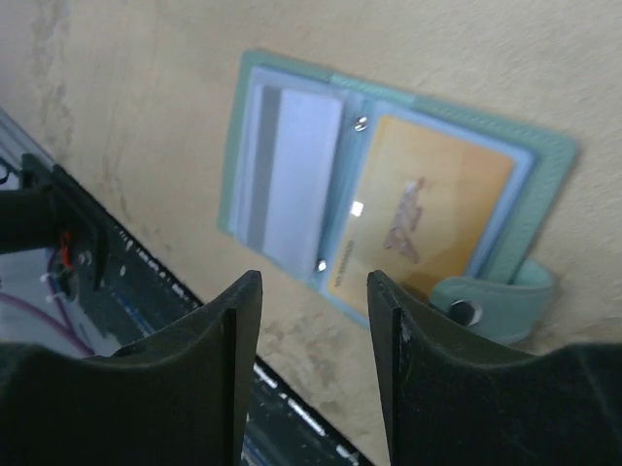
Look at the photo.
5 cm forward along the gripper axis — would that still leave it short of the orange-gold card seen at (431, 184)? Answer in JSON.
Answer: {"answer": false}
How far left or right of the fingertips is the orange-gold card seen at (431, 184) (centimeters)? Answer in JSON. Use signs: + is right.
Answer: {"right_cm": 4.5}
